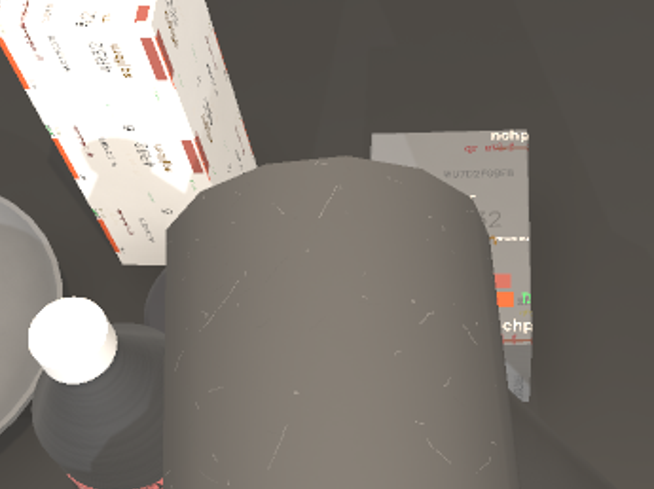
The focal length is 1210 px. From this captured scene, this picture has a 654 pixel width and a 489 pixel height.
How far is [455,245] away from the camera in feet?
0.813

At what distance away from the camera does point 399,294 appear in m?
0.232

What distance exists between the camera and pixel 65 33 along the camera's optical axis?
0.525 m

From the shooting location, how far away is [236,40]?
0.771 metres

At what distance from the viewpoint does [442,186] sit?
253 millimetres

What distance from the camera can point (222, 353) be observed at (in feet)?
0.757

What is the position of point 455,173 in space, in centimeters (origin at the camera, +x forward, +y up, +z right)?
(61.7, 3.6, 6.6)

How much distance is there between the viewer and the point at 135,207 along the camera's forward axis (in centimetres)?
64.0

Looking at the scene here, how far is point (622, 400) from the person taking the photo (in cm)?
61.4

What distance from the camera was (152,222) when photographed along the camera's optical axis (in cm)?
65.2
